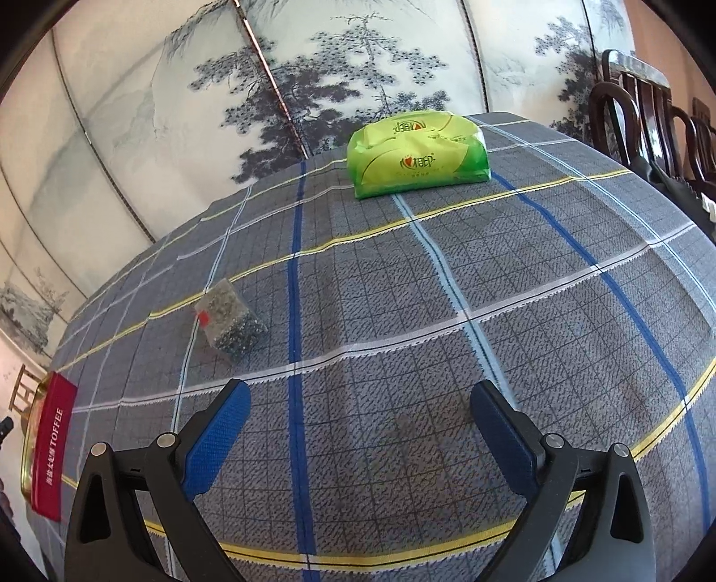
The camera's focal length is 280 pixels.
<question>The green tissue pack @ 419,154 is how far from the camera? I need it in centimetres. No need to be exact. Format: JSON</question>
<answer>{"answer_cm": 22}</answer>
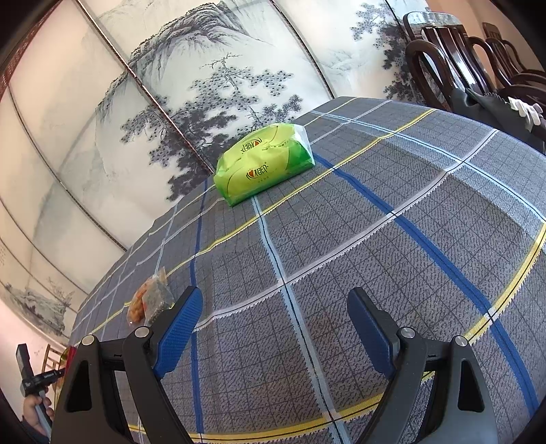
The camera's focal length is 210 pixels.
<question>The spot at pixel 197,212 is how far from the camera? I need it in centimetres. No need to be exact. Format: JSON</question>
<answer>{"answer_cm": 38}</answer>
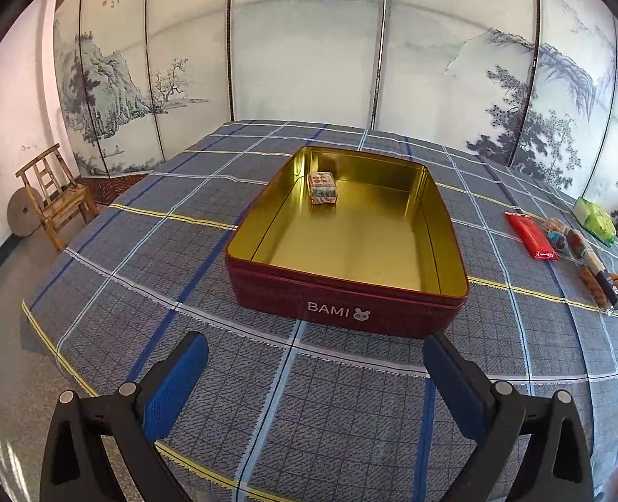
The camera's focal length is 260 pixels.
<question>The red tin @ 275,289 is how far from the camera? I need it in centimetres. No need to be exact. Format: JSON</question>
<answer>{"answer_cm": 17}</answer>
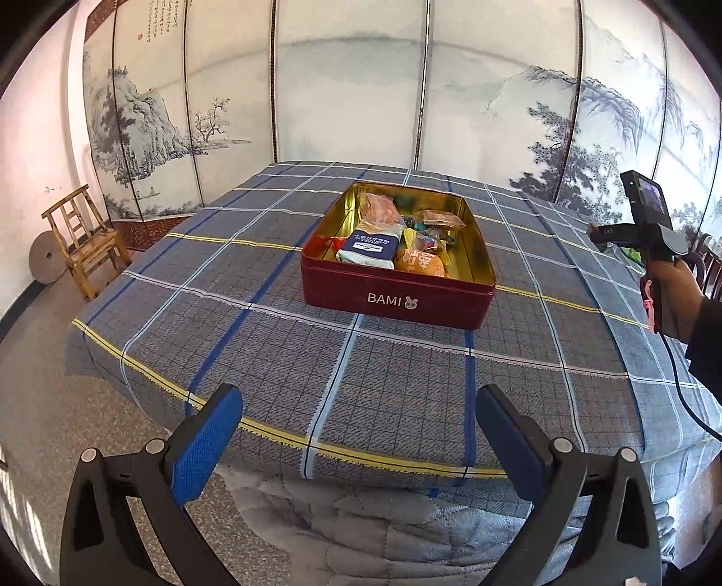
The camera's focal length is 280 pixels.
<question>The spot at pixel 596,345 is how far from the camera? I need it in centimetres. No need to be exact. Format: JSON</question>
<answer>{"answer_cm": 23}</answer>
